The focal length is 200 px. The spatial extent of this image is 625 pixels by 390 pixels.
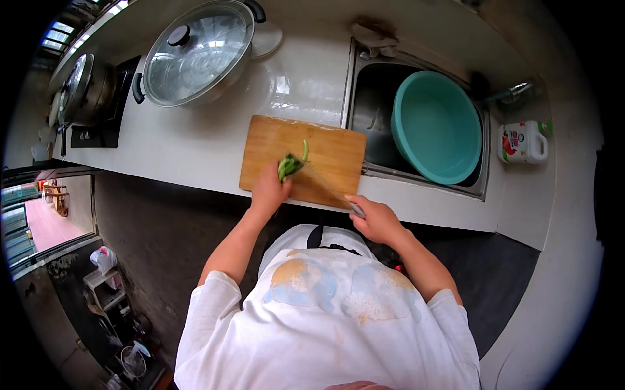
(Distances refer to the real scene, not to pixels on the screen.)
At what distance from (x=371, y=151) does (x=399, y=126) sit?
20.8cm

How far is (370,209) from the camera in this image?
0.373 meters

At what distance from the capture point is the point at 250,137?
0.489m

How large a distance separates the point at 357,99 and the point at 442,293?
0.673 m

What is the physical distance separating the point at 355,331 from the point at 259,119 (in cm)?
49.6

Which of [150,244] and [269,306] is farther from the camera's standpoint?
[150,244]

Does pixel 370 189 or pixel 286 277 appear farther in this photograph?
pixel 370 189

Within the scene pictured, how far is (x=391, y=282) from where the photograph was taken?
25.7 cm

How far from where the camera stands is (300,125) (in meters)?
0.480

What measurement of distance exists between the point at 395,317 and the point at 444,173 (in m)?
0.501

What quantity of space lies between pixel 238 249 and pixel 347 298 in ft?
0.764

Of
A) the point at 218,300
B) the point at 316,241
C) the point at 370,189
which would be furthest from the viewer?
the point at 370,189

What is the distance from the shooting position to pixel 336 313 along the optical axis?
0.692ft

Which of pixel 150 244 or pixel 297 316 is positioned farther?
pixel 150 244

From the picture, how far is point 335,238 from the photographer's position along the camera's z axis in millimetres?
433

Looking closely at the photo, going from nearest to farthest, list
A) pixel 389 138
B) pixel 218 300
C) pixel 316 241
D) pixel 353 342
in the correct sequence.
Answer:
pixel 353 342 < pixel 218 300 < pixel 316 241 < pixel 389 138

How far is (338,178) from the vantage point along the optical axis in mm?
498

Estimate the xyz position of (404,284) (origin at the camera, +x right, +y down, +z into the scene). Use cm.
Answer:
(15.1, 13.6, 25.4)

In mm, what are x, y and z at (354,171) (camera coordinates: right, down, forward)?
(124, -60, 494)

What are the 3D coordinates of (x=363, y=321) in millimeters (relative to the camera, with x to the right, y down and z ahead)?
(72, 157, 206)

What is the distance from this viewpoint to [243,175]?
501mm

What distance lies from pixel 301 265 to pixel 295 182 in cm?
26.8

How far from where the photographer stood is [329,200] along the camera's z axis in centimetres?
51.9
